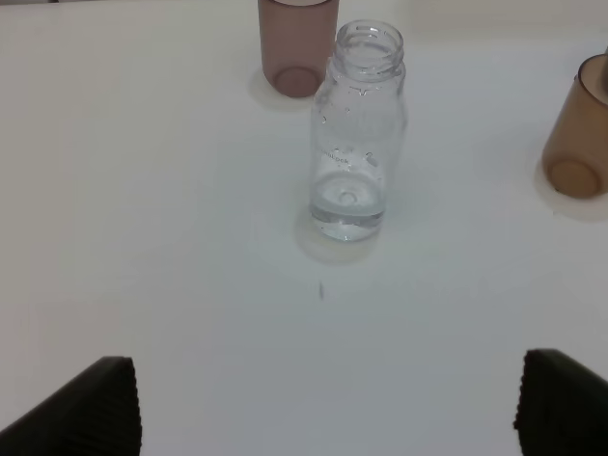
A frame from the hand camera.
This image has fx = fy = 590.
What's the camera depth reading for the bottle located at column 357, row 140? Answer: 361 millimeters
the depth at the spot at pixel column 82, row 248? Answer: 427 millimeters
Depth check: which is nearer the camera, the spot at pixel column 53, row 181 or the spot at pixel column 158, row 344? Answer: the spot at pixel column 158, row 344
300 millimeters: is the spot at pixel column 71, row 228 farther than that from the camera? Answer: yes
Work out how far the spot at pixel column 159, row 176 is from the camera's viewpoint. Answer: 474 millimeters
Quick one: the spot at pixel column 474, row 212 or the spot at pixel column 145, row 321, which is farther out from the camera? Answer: the spot at pixel column 474, row 212
